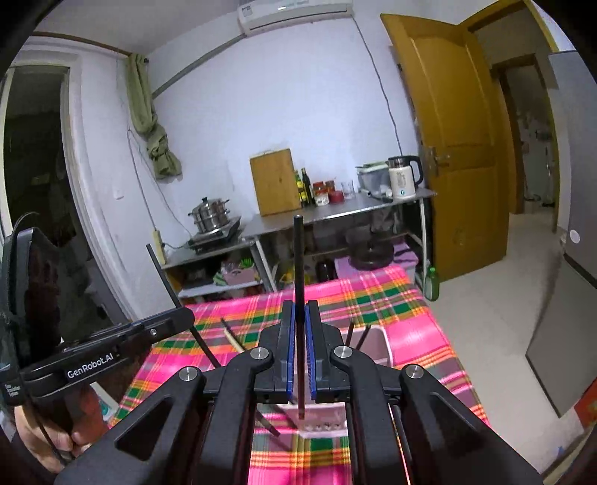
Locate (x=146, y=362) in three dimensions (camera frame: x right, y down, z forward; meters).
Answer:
(-0.439, 0.326, 0.505)

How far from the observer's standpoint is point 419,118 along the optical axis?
42.52 inches

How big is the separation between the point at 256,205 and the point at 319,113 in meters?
0.850

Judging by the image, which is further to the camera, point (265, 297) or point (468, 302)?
point (468, 302)

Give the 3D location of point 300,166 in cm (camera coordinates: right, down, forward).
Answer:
(2.3, -61.1, 159.3)

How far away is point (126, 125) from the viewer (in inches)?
44.59

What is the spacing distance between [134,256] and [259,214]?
98.4cm

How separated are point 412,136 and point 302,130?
0.850 metres

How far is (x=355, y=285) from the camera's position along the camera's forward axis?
0.639 meters

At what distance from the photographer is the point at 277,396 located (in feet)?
0.218

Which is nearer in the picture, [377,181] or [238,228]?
[377,181]

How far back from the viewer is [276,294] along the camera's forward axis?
70.1cm

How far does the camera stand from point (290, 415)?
0.820ft

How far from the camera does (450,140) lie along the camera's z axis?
3.616ft

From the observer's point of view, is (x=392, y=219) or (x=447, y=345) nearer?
(x=447, y=345)

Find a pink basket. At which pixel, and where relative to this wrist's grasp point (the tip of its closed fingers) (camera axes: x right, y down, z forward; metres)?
[377,347], offset (0.112, 0.101, 0.161)

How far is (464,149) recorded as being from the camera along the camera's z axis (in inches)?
43.76

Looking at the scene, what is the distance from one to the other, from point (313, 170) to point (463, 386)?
1.576 meters
